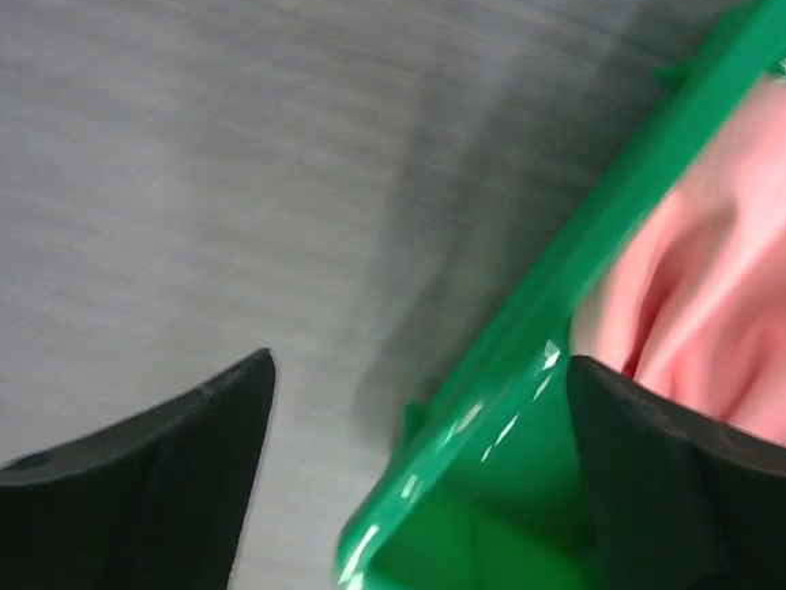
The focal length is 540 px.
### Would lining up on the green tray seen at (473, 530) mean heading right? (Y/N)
Y

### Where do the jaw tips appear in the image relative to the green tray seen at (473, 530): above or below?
above

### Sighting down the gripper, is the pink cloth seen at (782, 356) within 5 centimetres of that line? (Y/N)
N

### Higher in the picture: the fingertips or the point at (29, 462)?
the fingertips

